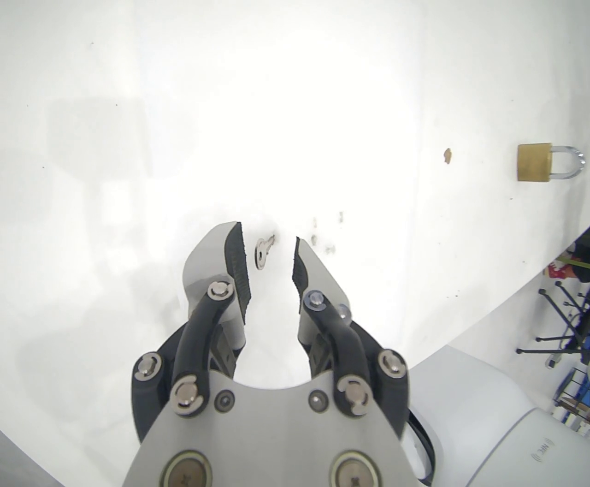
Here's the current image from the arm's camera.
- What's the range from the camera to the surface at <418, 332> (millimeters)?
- 255 mm
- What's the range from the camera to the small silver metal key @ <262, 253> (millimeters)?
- 153 mm
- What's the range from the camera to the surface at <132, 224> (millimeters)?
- 125 mm
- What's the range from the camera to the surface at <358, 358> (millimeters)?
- 69 mm
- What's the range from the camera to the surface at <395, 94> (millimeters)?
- 167 mm
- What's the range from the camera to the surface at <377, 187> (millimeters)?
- 181 mm
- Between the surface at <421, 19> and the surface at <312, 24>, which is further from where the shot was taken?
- the surface at <421, 19>
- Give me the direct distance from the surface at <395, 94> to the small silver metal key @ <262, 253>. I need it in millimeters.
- 162 mm
